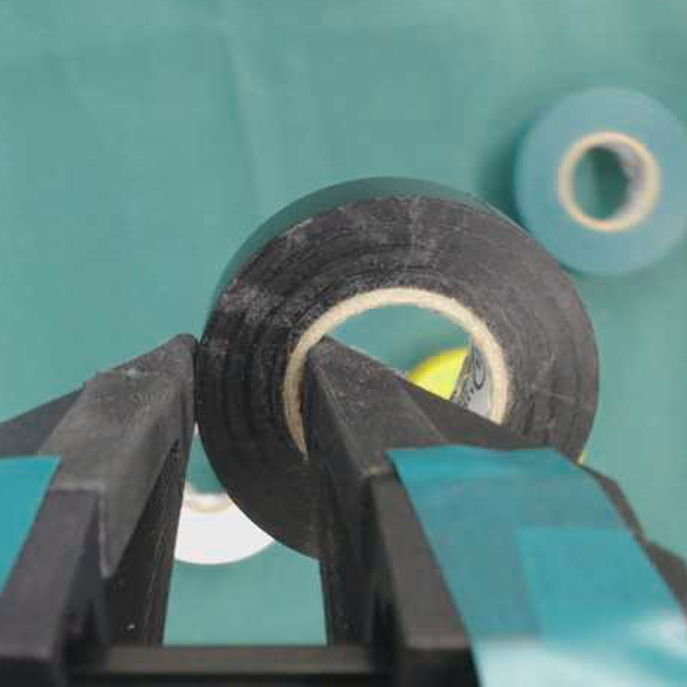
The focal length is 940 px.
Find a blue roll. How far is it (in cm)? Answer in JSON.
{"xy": [621, 121], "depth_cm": 36.4}
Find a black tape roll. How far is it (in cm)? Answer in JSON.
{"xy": [355, 243], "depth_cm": 14.1}
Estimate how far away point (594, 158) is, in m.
0.381
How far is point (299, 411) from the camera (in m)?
0.150
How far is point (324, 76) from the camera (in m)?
0.382
